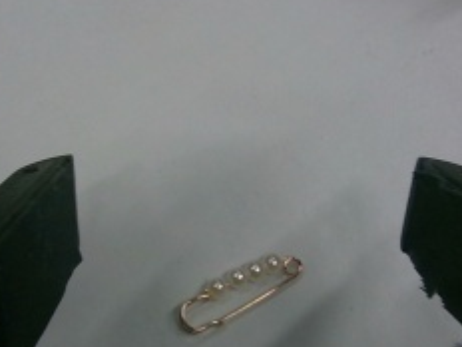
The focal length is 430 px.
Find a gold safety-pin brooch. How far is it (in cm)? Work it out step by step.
Pixel: (273, 266)
Edge pixels: (179, 323), (297, 259)
Apparent span = √((297 - 179)² + (323 - 259)²) = 134 px
Actual span ≈ 3.9 cm
Depth = focal length × actual span / apparent span = 430 × 3.9 / 134 = 12.5 cm
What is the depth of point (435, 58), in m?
0.175
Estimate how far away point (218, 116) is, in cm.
16.0
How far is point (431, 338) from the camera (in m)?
0.118
